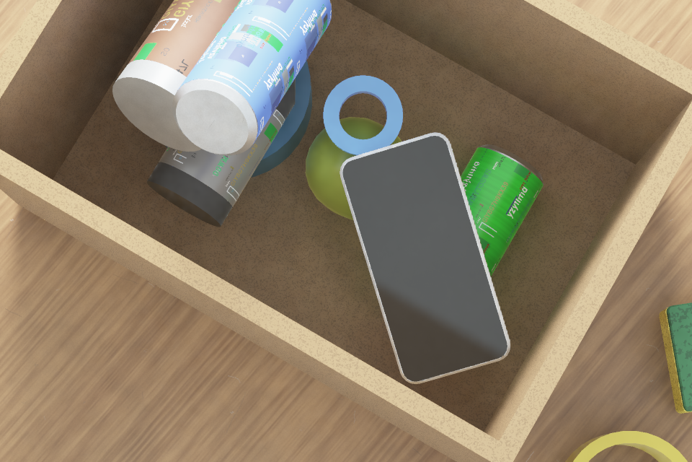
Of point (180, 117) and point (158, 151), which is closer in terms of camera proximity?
point (180, 117)

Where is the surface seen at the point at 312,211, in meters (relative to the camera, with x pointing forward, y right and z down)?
(1.239, -0.024, -0.014)

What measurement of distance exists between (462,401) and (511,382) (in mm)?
37

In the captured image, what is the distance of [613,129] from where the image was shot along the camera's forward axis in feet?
3.909

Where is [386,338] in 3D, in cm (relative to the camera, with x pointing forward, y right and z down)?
(122.5, 2.9, 7.6)

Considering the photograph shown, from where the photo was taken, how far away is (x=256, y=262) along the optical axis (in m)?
1.234

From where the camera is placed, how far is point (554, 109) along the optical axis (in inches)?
48.25

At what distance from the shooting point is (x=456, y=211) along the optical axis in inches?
44.86

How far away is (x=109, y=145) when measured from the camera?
1.247m

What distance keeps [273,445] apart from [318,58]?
279 millimetres

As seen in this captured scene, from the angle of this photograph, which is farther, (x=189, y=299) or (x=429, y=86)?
(x=429, y=86)

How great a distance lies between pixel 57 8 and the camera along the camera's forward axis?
103.9cm

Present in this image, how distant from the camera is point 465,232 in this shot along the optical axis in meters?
1.140

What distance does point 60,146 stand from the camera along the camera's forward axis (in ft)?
3.987

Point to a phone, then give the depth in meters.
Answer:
(425, 258), 1.144 meters

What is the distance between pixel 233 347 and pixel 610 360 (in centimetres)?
26.6

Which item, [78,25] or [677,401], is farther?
[677,401]

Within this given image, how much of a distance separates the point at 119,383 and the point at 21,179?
246mm
